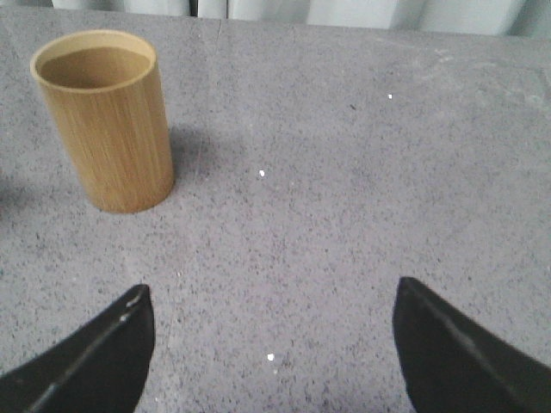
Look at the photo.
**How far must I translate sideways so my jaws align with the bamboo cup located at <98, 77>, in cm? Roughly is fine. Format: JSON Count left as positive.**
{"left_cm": 14}

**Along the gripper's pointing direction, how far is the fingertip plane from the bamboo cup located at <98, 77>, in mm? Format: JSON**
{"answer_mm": 246}

